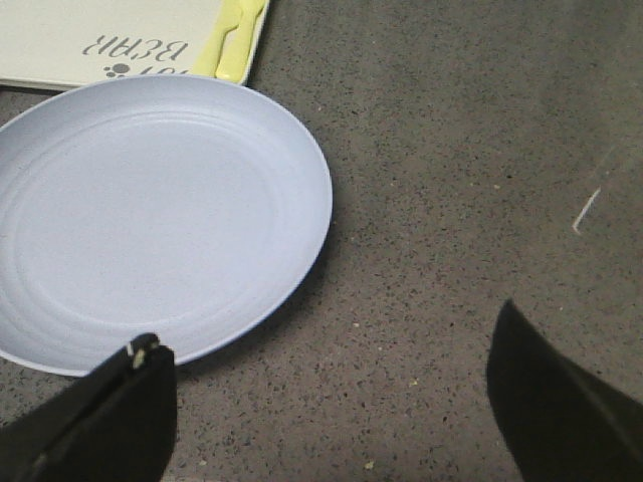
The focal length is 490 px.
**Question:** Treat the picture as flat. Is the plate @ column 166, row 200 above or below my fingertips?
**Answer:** Above.

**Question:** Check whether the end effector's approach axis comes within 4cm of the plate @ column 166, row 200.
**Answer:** No.

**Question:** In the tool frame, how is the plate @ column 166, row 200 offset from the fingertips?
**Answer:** 10.5cm left, then 2.6cm down, then 21.6cm forward.

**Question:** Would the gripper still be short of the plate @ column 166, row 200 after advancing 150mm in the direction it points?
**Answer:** Yes.

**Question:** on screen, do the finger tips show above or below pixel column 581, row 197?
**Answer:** Below.

